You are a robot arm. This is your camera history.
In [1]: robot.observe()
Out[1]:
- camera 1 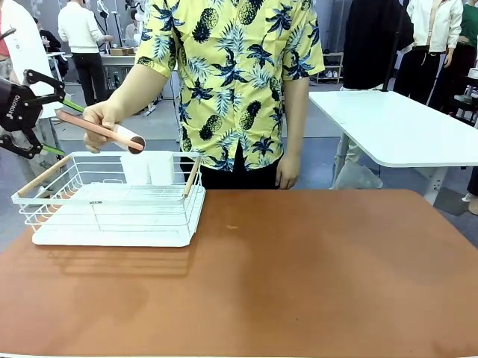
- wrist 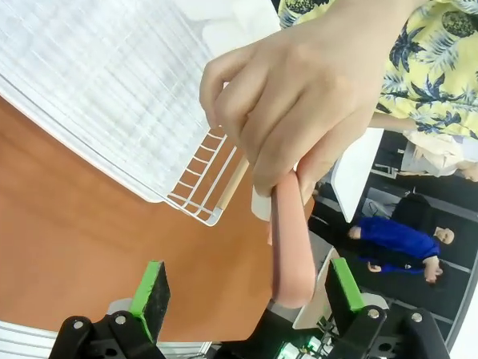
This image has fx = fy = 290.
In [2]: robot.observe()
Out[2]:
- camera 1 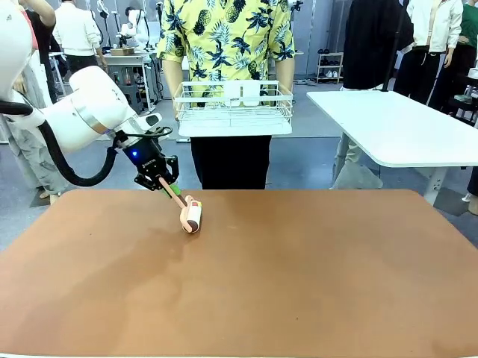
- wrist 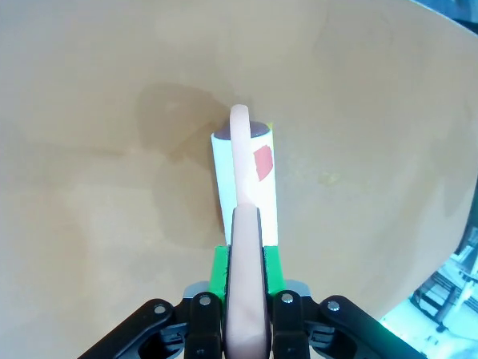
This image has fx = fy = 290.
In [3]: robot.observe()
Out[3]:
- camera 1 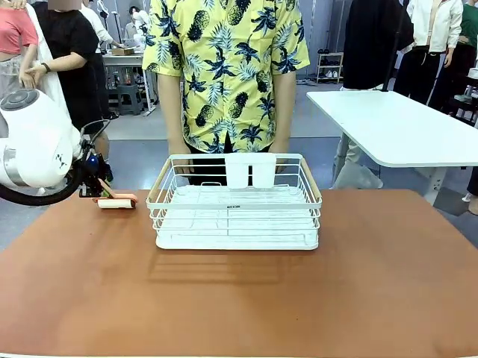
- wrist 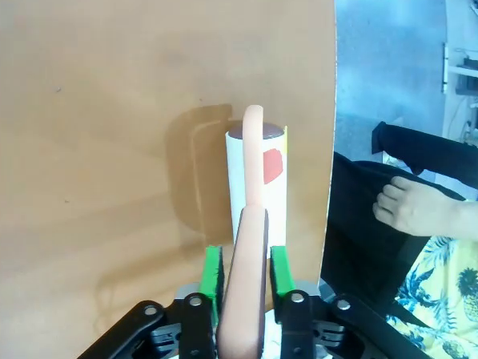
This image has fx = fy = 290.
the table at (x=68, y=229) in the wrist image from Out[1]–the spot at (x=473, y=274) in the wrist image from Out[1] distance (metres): 4.83
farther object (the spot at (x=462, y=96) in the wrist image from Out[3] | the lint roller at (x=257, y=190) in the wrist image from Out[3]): spot at (x=462, y=96) in the wrist image from Out[3]
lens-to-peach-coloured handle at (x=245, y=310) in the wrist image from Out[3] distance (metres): 0.11
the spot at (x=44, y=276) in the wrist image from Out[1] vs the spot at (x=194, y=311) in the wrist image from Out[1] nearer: spot at (x=44, y=276) in the wrist image from Out[1]
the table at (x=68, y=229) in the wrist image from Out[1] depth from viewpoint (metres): 0.37
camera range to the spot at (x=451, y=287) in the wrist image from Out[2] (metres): 2.30
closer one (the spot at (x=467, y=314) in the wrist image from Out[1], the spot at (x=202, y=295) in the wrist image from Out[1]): spot at (x=202, y=295) in the wrist image from Out[1]
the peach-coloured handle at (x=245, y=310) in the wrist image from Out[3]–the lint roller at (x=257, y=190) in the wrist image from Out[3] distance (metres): 0.08
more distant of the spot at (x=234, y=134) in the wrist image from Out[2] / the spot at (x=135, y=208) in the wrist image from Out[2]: spot at (x=135, y=208) in the wrist image from Out[2]
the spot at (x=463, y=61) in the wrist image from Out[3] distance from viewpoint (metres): 2.27
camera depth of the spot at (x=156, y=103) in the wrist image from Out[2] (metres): 0.20
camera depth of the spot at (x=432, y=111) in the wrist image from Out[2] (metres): 0.38
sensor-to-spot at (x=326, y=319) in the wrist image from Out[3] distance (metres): 0.10
